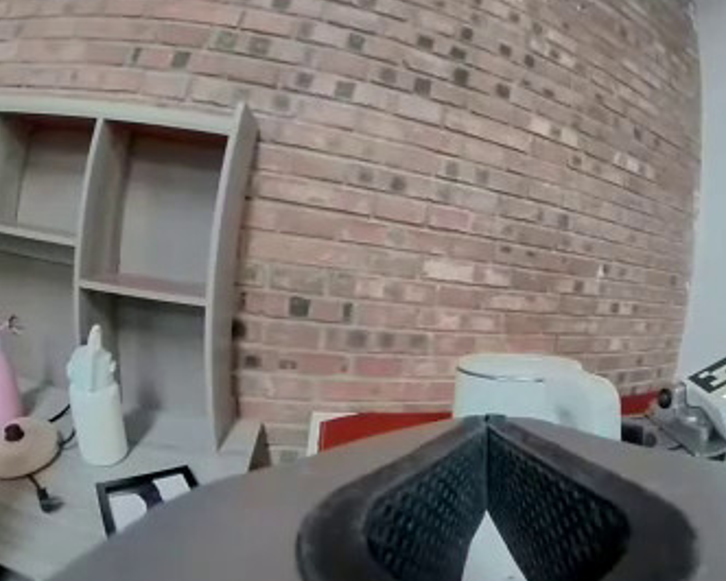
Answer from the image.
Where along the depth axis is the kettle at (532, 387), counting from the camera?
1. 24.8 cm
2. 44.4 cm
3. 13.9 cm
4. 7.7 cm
1.
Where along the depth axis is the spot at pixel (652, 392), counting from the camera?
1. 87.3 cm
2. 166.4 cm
1.
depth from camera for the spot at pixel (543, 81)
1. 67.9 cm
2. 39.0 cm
1.
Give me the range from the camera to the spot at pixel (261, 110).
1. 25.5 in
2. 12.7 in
1.
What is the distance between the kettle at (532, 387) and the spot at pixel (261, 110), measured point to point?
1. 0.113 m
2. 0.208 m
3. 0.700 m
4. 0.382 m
3.
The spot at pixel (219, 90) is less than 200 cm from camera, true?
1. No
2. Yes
2.
